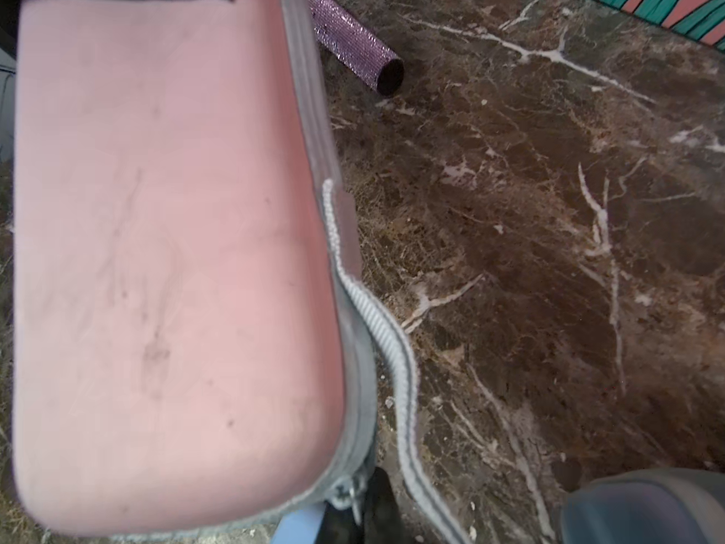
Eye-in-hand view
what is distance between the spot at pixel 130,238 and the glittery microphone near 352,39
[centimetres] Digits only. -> 37
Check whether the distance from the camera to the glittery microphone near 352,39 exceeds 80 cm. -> Nope
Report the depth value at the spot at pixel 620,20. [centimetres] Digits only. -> 38
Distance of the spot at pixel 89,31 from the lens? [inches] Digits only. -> 4
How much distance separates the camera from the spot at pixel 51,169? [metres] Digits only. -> 0.09
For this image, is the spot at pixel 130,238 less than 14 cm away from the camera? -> Yep
